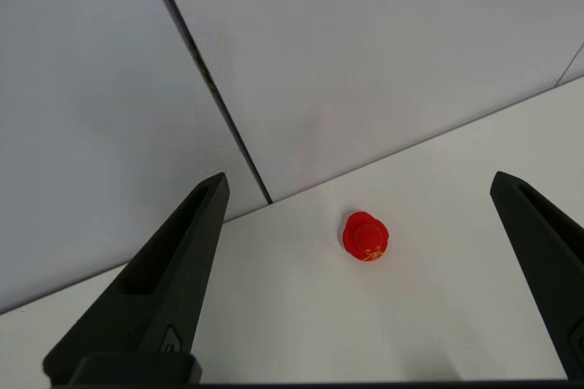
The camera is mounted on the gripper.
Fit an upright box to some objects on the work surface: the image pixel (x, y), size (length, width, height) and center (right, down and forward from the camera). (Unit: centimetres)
- small red object: [364, 236]; [4.9, 4.2, 3.1]; [7.5, 4.6, 35.5] cm

